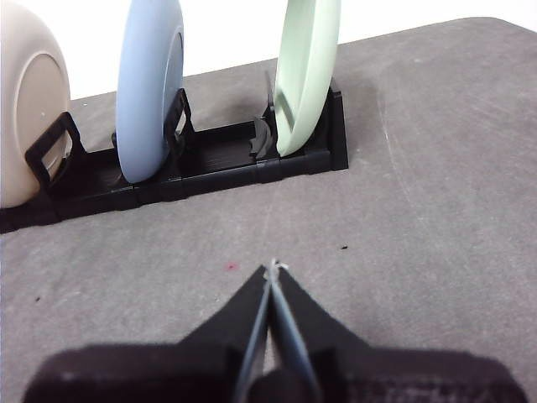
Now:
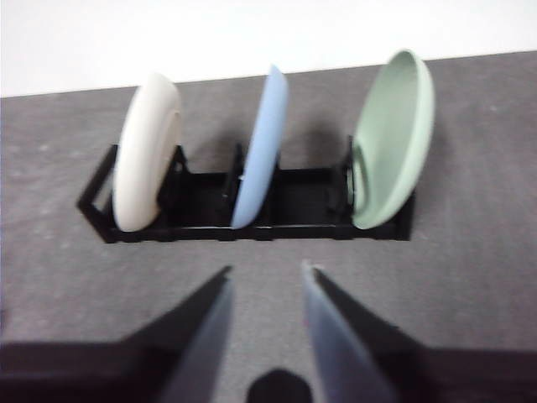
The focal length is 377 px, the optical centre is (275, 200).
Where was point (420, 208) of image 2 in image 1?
[357, 141]
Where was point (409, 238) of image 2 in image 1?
[347, 166]
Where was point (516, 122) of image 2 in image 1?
[442, 65]
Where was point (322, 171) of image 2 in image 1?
[243, 126]
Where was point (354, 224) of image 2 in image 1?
[279, 155]
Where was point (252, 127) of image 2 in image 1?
hidden
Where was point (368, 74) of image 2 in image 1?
hidden
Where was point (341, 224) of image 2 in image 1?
[265, 162]
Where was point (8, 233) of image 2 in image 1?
out of view
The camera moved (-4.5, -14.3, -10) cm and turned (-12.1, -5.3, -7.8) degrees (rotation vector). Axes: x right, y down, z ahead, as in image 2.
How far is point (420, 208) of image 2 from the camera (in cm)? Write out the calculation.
Same point in image 1: (357, 141)
Lens distortion: small
Corrected for the turn = (357, 141) rotated by (12.1, 5.3, 7.8) degrees = (414, 68)
Shift in y = 68 - 208 = -140 px
Pixels from centre = 68 - 200 = -132 px
Depth = (focal length * move down - pixels from centre * move ahead) / shift = (377 * (-14.3) - (-132) * (-10)) / (-140) = (-5391.1 - 1320) / (-140) = -6711.1 / (-140) = 47.9 cm
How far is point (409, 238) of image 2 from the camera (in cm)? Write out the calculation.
Same point in image 1: (347, 166)
Lens distortion: small
Corrected for the turn = (347, 166) rotated by (12.1, 5.3, 7.8) degrees = (398, 95)
Shift in y = 95 - 238 = -143 px
Pixels from centre = 95 - 200 = -105 px
Depth = (focal length * move down - pixels from centre * move ahead) / shift = (377 * (-14.3) - (-105) * (-10)) / (-143) = (-5391.1 - 1050) / (-143) = -6441.1 / (-143) = 45.0 cm
